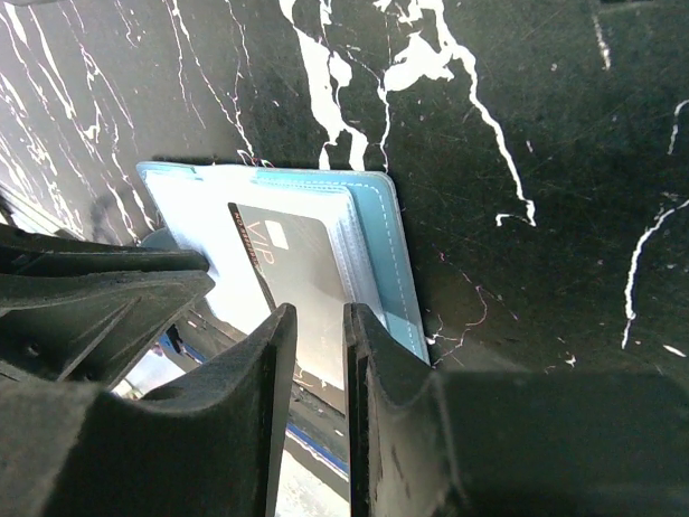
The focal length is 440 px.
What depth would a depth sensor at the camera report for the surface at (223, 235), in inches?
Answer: 7.8 inches
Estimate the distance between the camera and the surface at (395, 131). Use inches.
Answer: 4.6 inches
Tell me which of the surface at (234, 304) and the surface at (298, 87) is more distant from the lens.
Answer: The surface at (234, 304)
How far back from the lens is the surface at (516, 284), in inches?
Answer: 4.7 inches
